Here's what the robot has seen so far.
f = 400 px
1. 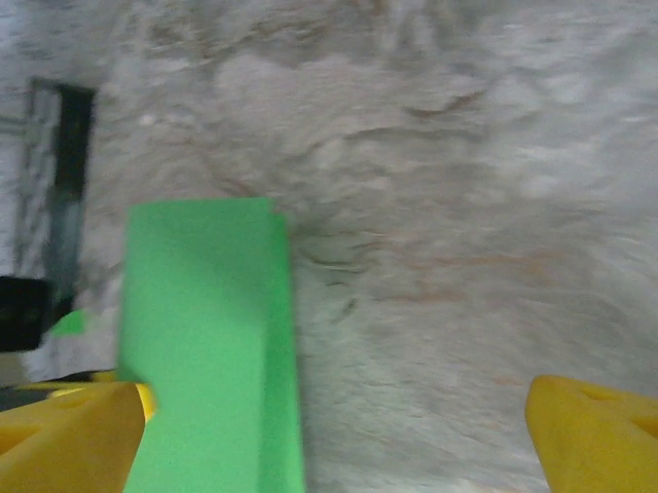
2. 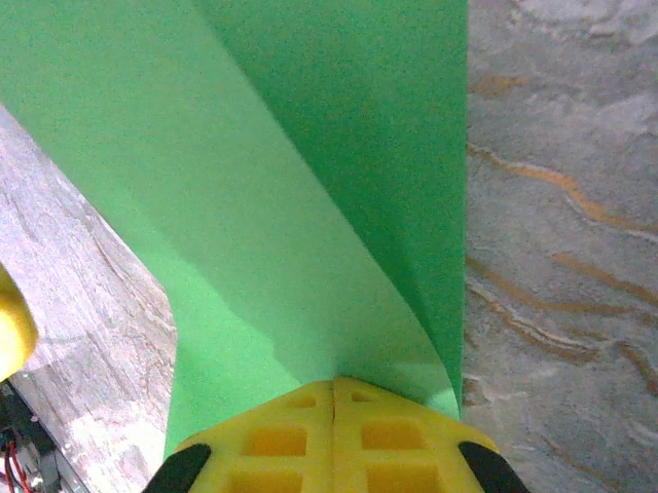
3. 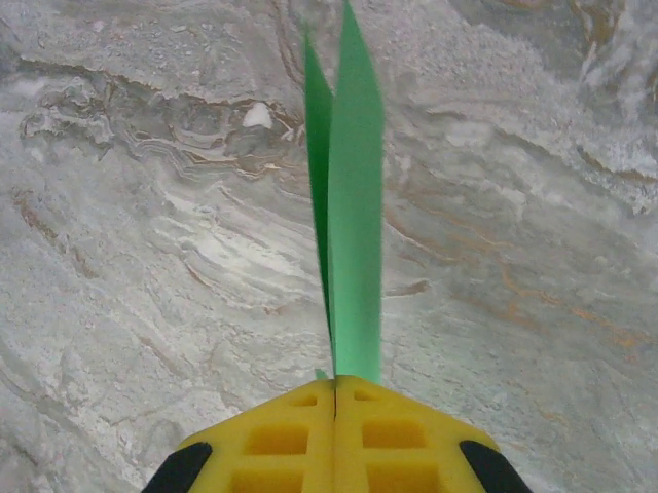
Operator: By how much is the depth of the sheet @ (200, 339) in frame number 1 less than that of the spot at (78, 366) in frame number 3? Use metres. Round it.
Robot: 0.09 m
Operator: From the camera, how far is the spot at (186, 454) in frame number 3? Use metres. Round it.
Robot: 0.06 m
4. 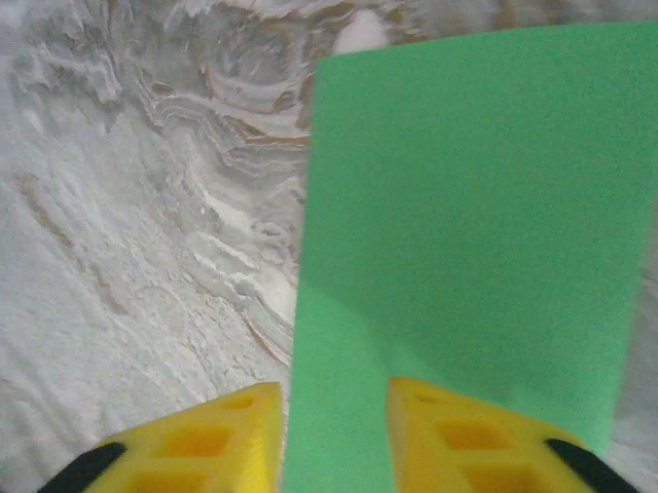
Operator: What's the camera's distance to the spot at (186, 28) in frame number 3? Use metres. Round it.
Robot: 0.30 m
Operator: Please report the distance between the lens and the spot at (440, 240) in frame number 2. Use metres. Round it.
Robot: 0.07 m
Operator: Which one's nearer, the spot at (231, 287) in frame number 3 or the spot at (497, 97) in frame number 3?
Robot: the spot at (497, 97) in frame number 3
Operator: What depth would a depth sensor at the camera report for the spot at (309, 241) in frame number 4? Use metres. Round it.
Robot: 0.14 m
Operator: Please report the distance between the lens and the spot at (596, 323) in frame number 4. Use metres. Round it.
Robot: 0.10 m
